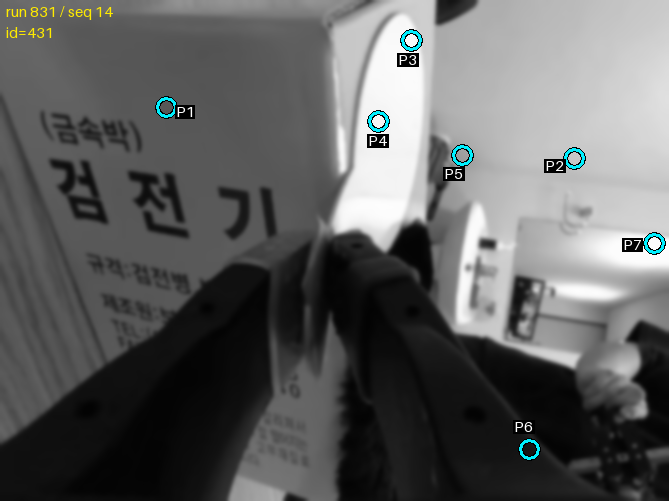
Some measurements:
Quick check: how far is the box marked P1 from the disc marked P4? Approximately 5.3 cm.
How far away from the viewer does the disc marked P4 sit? 13.8 cm from the camera.
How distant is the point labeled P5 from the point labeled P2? Around 51.2 cm.
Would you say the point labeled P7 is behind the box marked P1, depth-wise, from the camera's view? yes
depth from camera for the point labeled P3 The point labeled P3 sits about 15.4 cm away.
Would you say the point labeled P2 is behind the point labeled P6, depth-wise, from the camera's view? yes
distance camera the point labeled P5 It's 242.3 cm away.
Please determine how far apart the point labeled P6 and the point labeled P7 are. Straight line: 262.0 cm.
